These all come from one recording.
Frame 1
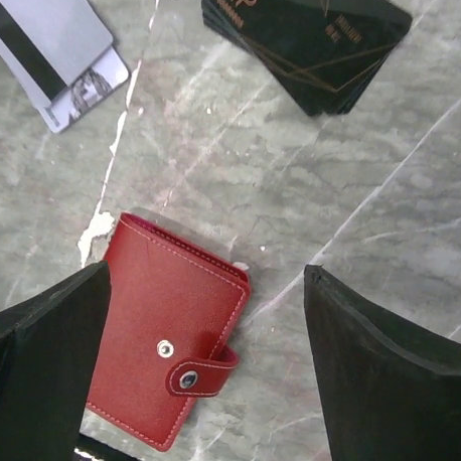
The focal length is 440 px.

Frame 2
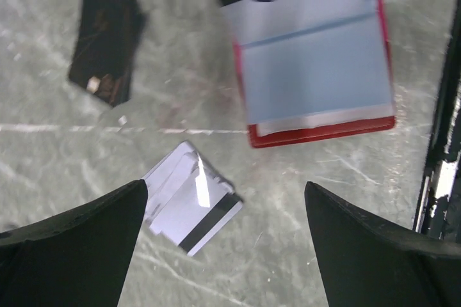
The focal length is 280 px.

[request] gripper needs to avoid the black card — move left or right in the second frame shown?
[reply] right
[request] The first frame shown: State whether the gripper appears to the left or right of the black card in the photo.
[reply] left
